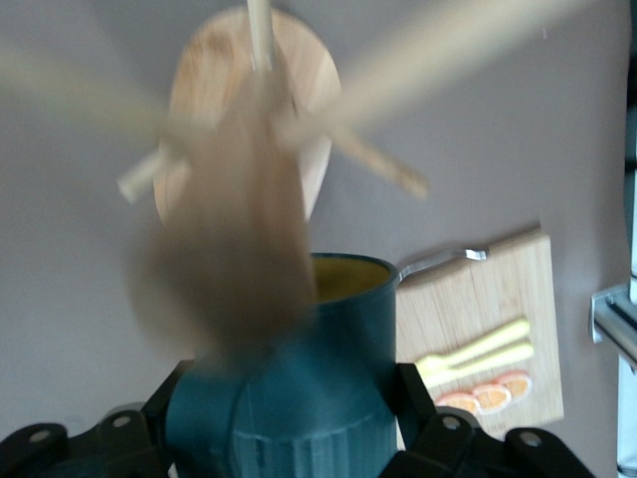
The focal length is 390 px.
distance from camera to pixel (462,21)? Answer in mm. Answer in JSON.
Answer:
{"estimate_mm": 295}
cup visible? Answer in JSON.
Answer:
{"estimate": true}
